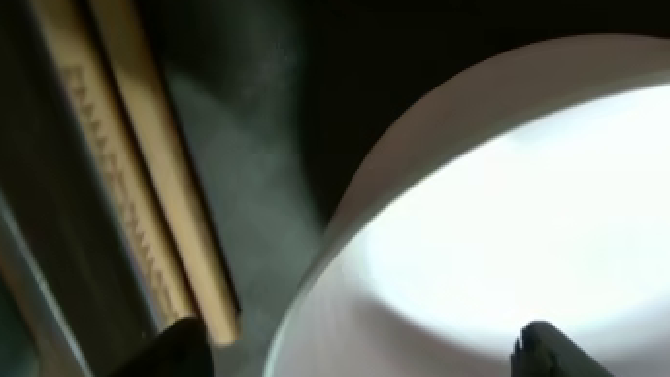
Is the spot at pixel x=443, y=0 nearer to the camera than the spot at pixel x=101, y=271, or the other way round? The spot at pixel x=443, y=0
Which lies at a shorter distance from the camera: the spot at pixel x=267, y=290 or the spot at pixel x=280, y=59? The spot at pixel x=280, y=59
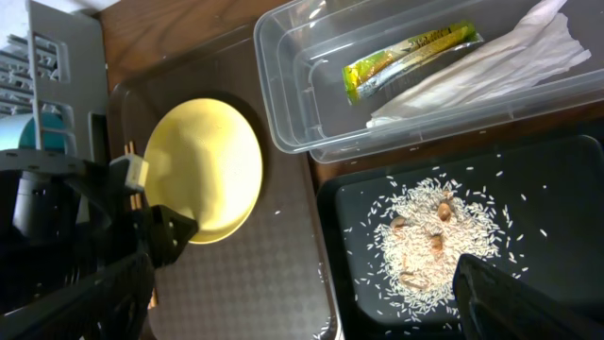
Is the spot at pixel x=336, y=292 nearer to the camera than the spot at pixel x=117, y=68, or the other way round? The spot at pixel x=336, y=292
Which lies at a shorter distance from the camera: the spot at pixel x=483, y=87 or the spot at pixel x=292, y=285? The spot at pixel x=483, y=87
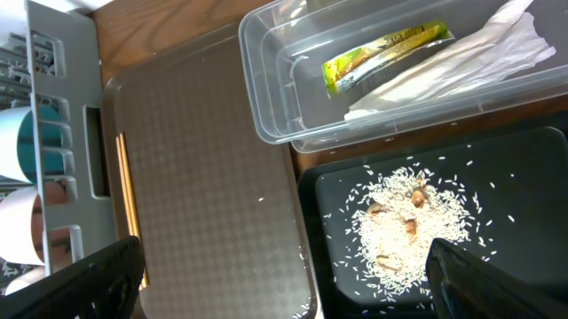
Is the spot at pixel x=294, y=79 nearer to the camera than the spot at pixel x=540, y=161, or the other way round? The spot at pixel x=540, y=161
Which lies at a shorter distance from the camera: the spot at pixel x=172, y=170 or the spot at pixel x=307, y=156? The spot at pixel x=307, y=156
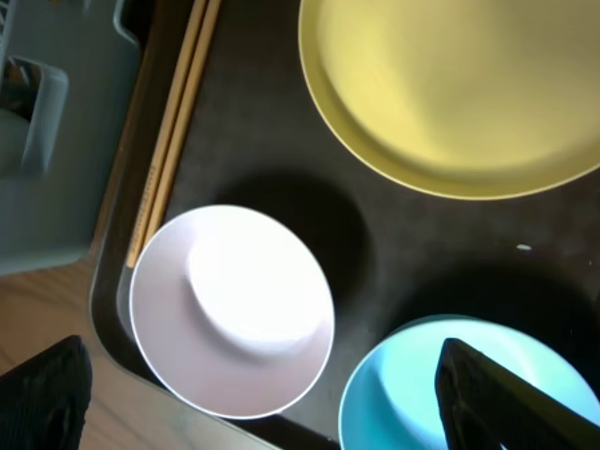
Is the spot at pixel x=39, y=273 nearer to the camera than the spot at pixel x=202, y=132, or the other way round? The spot at pixel x=202, y=132
